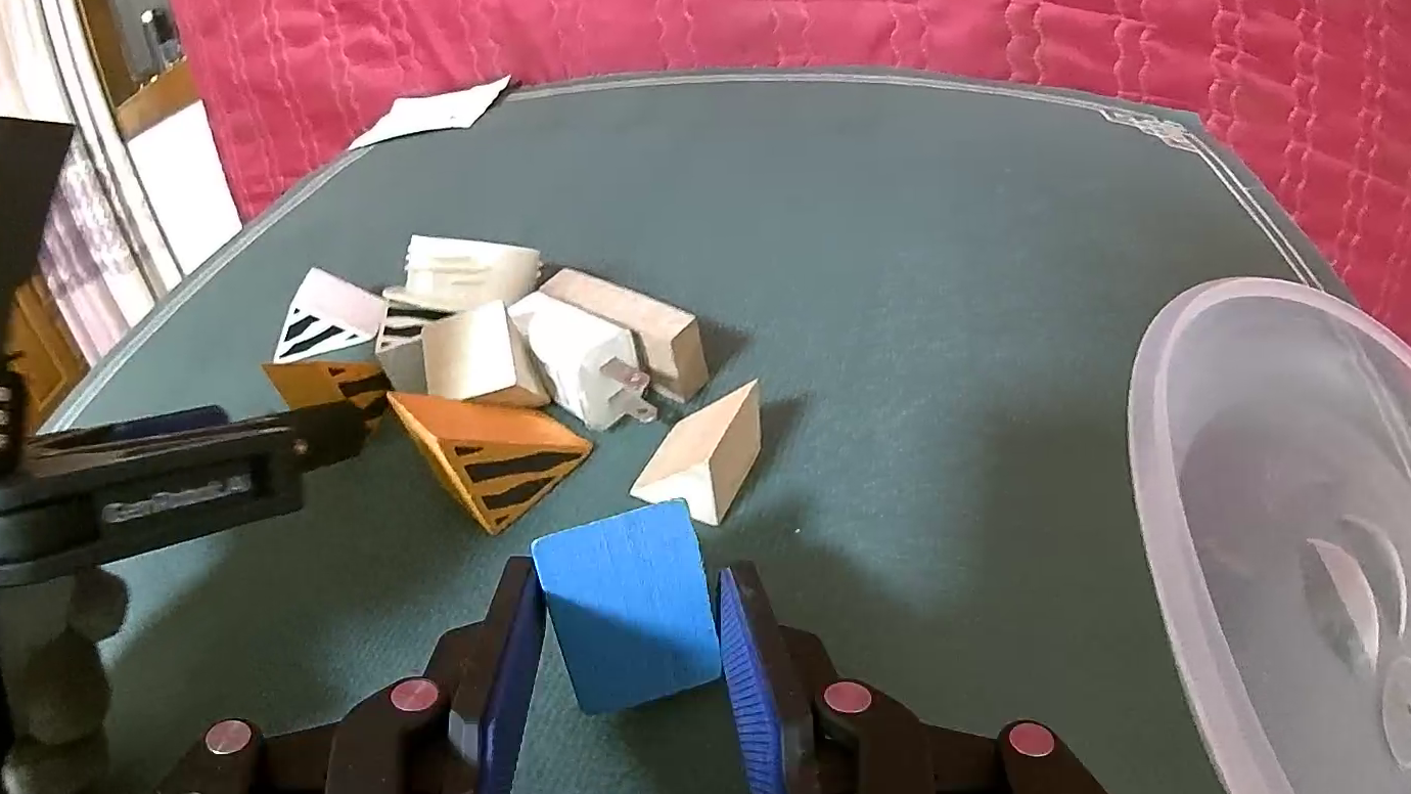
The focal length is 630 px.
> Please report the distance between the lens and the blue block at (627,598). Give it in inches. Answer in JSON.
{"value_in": 4.5}
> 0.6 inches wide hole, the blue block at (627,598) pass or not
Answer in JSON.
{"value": false}
